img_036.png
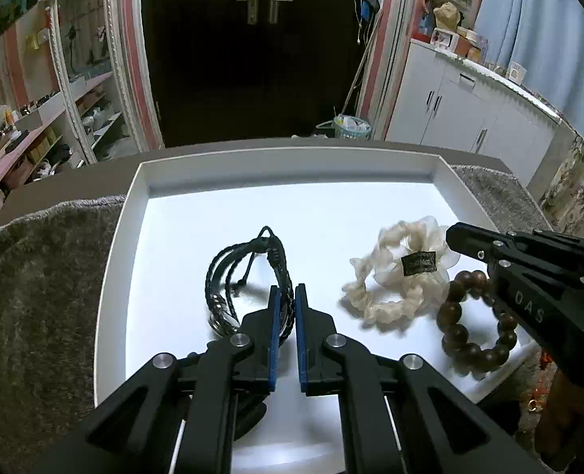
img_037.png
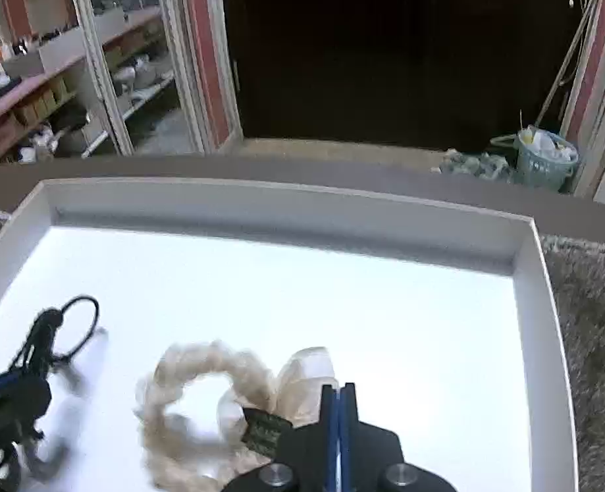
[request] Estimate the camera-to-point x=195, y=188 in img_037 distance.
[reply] 23.7 cm.
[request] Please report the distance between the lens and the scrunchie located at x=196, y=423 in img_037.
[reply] 16.2 cm.
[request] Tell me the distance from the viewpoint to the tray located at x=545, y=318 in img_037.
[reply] 16.0 cm.
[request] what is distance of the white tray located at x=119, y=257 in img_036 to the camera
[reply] 14.0 cm.
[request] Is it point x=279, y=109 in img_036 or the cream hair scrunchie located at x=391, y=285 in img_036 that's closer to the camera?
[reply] The cream hair scrunchie located at x=391, y=285 in img_036.
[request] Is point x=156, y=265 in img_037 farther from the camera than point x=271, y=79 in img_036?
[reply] No.
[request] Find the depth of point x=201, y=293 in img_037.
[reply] 21.6 cm.
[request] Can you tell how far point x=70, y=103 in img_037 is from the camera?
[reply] 138.6 cm.
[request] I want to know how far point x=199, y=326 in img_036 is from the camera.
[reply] 14.5 cm.
